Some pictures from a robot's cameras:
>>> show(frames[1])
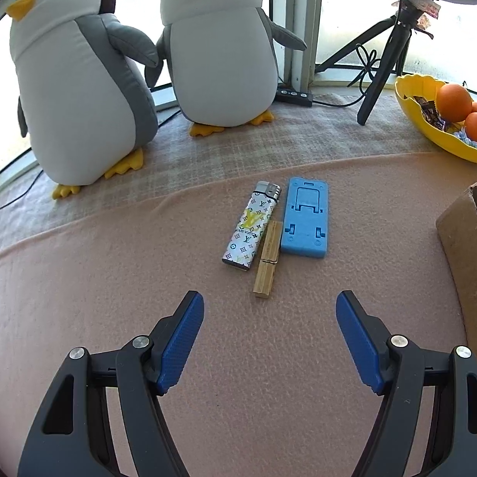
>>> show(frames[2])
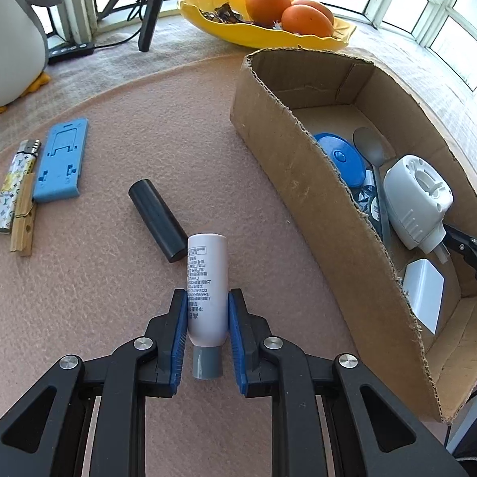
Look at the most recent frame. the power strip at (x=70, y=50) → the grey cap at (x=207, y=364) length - 0.365 metres
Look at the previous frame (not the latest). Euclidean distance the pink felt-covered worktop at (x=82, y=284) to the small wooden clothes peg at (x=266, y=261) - 0.178 metres
